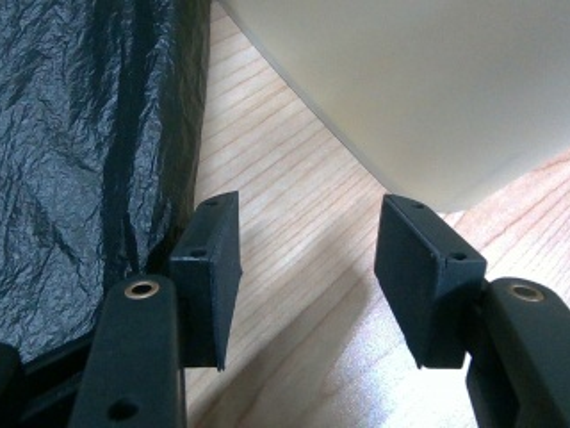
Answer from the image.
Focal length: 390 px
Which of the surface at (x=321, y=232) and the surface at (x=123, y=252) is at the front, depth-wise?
the surface at (x=123, y=252)

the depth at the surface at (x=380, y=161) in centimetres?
12.5 cm

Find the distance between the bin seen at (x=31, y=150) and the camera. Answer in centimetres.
10.8 cm

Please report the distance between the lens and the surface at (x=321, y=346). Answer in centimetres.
10.5 cm

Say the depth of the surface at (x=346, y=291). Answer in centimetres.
11.2 cm

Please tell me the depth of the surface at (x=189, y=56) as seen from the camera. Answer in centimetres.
12.2 cm

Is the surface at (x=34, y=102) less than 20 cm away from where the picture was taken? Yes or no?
yes

